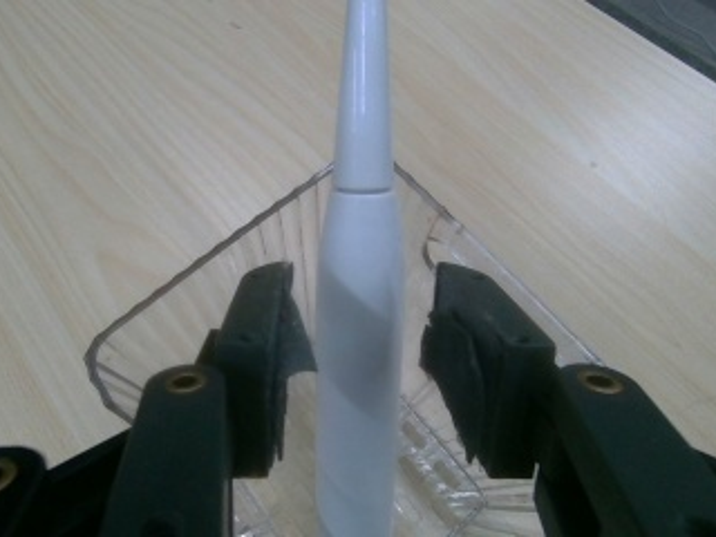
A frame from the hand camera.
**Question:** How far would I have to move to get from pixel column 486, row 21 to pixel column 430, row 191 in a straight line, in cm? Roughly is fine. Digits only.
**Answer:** 15

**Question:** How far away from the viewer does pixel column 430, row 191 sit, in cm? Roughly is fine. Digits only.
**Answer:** 27

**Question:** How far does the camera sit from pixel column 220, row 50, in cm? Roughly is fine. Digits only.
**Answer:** 30

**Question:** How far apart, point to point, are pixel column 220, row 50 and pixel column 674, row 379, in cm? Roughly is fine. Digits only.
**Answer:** 30

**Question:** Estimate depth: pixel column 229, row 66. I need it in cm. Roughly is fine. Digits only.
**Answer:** 29

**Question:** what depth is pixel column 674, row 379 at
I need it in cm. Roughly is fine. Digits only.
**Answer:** 23

